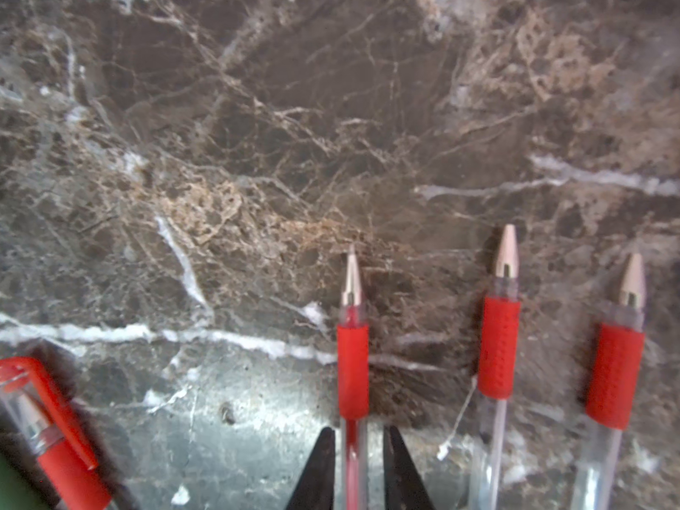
The separation between the fingertips and the capped red pen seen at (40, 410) measures 12 cm.
